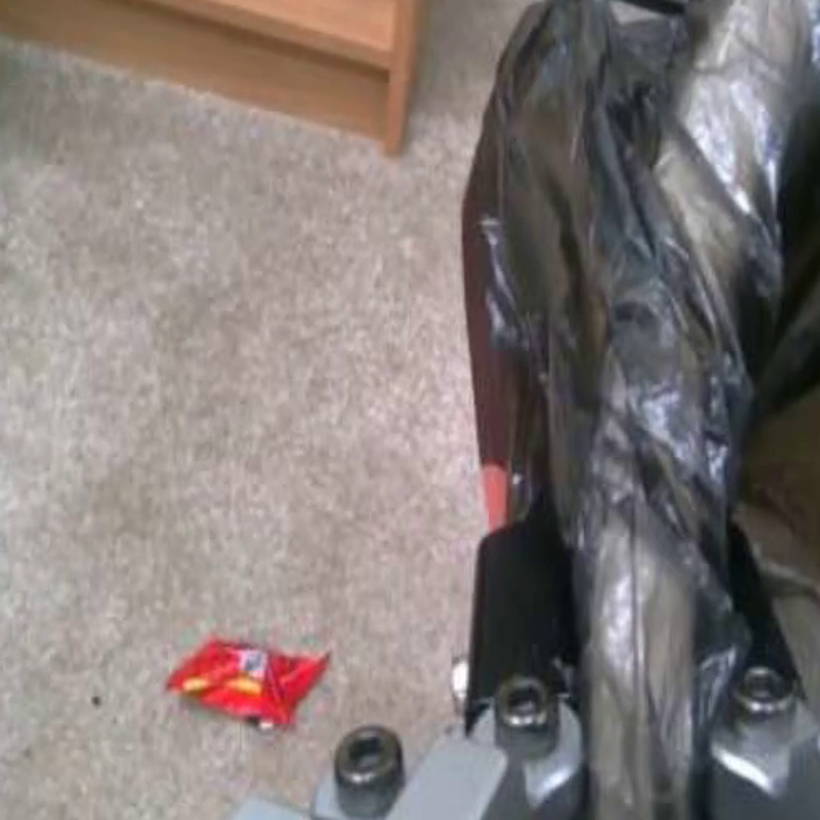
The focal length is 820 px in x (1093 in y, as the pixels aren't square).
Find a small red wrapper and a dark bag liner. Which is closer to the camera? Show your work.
Small red wrapper: at (248, 677), depth ≈ 43.6 cm
Dark bag liner: at (639, 536), depth ≈ 11.0 cm
Comparison: 11.0 < 43.6
Closer to the camera: dark bag liner
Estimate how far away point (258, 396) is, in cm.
54.3
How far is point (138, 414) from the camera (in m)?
0.517
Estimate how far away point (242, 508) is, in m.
0.501
